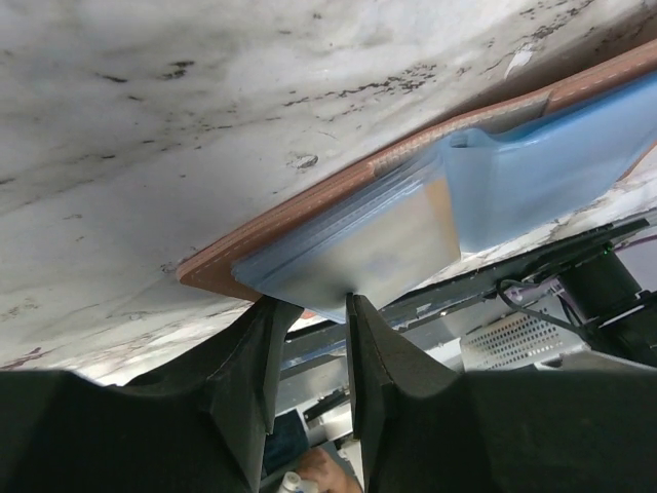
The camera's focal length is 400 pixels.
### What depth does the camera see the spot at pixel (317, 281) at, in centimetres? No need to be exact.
13 cm.

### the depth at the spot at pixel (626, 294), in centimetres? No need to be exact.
41 cm.

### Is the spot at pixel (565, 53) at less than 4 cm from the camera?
Nope.

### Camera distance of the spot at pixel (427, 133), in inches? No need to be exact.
4 in.

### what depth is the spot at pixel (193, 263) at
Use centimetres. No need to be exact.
10 cm.

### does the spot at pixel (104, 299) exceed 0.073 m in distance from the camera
Yep.

